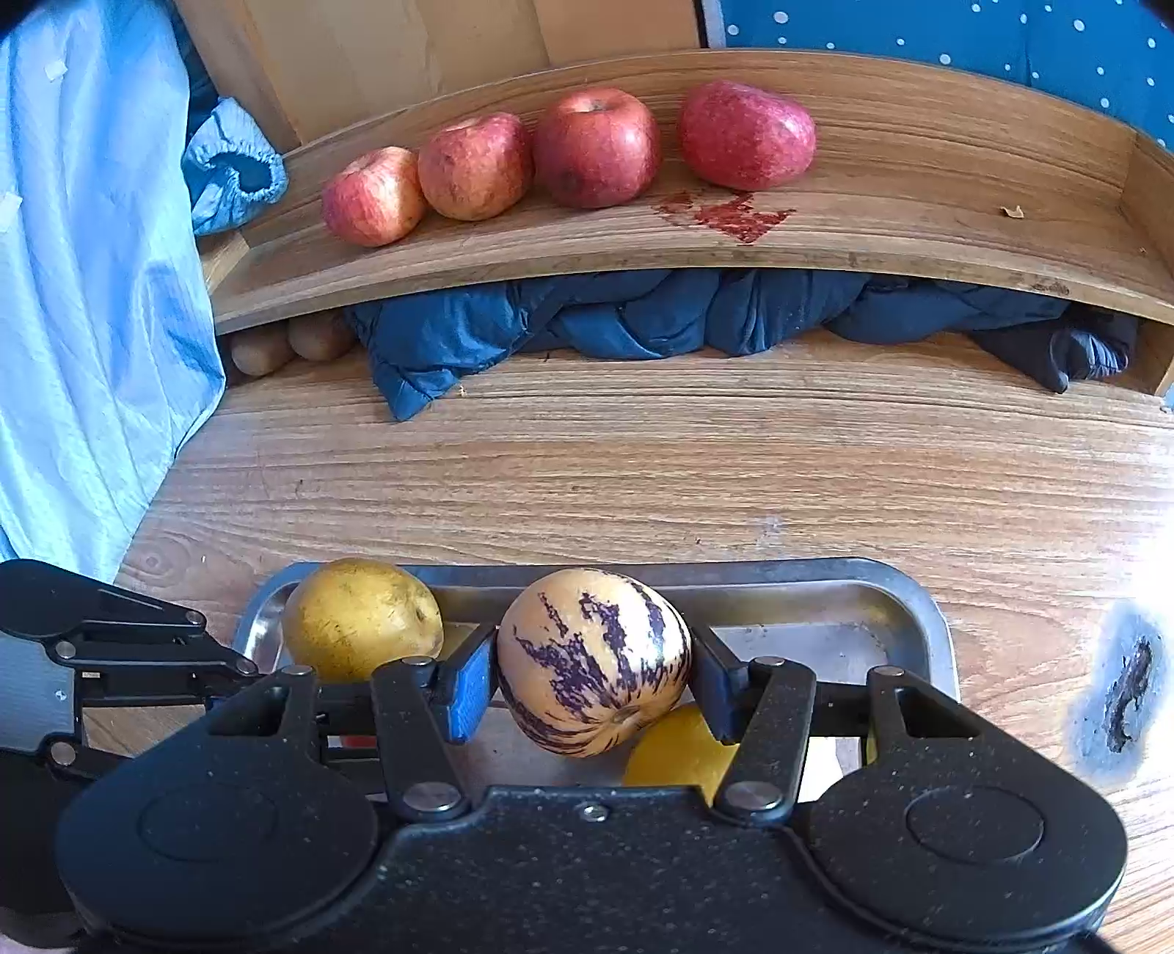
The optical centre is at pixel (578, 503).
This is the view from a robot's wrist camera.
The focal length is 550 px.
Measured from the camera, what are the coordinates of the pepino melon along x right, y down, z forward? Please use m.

[-0.001, 0.033, 0.113]

